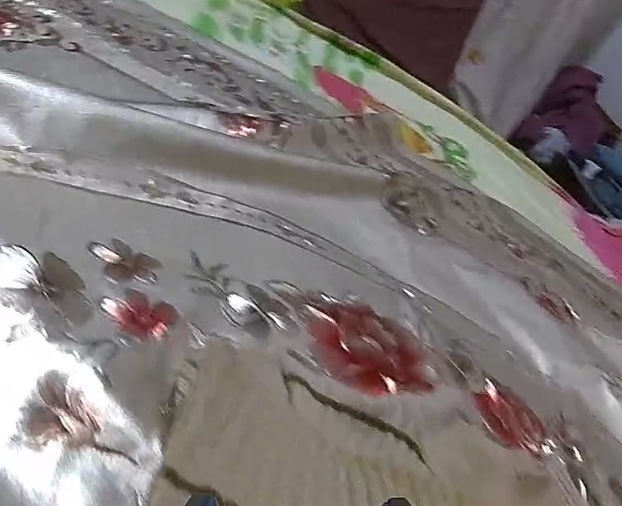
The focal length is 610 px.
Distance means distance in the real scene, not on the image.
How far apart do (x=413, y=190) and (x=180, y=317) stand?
37.7 centimetres

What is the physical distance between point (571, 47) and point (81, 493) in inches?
78.21

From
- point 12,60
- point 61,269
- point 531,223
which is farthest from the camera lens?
point 531,223

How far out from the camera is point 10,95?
33.6 centimetres

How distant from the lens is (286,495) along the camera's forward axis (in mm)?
226

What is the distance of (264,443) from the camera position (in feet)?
0.782

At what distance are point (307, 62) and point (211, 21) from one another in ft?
0.567

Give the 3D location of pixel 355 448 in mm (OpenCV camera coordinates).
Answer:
(22, 96, 291)

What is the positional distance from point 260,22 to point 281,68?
0.653 feet

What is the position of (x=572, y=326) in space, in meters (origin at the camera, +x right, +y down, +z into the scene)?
(0.297, 0.074, 0.647)

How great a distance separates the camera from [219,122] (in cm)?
50.3

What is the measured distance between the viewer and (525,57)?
1768mm

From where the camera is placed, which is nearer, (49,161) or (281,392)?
(281,392)

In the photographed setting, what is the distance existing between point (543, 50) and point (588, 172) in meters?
0.419

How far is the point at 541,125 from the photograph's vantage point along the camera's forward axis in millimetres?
1841

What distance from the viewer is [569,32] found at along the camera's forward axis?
5.668 feet

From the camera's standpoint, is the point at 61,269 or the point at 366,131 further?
the point at 366,131

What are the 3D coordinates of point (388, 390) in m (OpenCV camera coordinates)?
(0.047, 0.082, 0.359)

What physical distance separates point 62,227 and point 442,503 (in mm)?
247

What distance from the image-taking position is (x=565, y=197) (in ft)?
3.586

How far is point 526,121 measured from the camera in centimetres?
184.6

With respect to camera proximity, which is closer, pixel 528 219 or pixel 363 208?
pixel 363 208

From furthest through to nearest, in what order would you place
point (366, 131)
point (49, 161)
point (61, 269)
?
point (366, 131)
point (49, 161)
point (61, 269)
